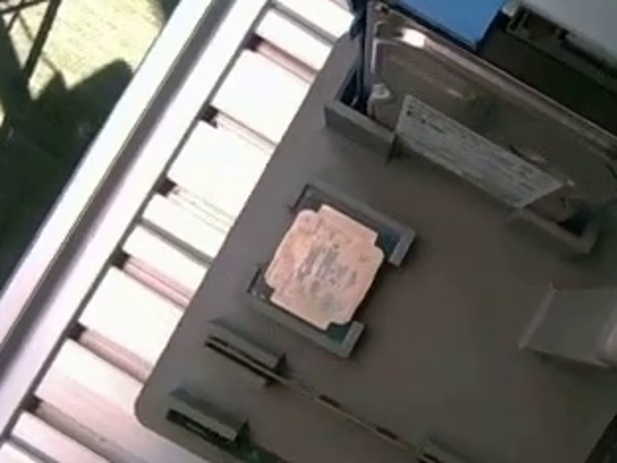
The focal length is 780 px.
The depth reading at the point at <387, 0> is 8.4 inches.
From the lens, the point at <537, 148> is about 9.5 inches away.
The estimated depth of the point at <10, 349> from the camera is 14.6 inches.
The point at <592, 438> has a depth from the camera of 13.4 inches.
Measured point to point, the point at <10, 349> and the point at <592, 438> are 10.8 inches apart.
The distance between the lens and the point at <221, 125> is 15.1 inches.
